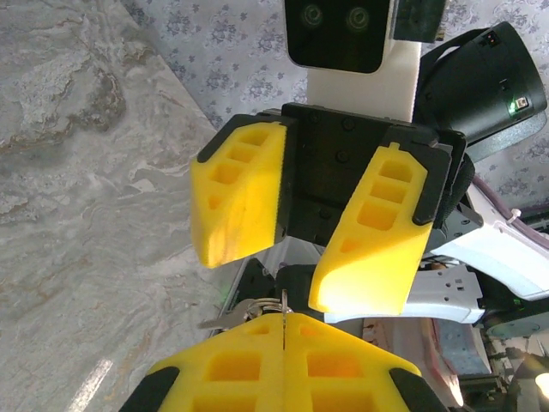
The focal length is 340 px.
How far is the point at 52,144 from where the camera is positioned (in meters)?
0.371

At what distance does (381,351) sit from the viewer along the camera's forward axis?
69mm

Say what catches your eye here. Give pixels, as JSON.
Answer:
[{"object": "key ring", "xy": [257, 304]}, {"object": "silver key", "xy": [283, 302]}]

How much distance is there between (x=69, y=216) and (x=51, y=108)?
132mm

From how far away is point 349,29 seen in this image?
13.0 centimetres

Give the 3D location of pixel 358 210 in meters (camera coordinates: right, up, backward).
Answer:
(0.024, -0.001, -0.103)

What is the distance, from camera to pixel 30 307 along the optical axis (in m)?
0.303

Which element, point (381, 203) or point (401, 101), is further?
point (401, 101)

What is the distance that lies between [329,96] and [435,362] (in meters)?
0.719

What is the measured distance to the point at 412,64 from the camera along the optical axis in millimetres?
132

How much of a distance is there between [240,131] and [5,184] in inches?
12.12

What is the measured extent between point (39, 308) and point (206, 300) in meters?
0.209

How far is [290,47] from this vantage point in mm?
145

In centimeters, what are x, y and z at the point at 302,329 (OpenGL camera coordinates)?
(0.6, -2.9, -8.0)

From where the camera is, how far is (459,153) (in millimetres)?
146

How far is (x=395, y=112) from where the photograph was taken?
5.73 inches

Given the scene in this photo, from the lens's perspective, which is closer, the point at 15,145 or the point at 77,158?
the point at 15,145

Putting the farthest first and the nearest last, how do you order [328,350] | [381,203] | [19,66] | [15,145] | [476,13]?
[476,13]
[19,66]
[15,145]
[381,203]
[328,350]
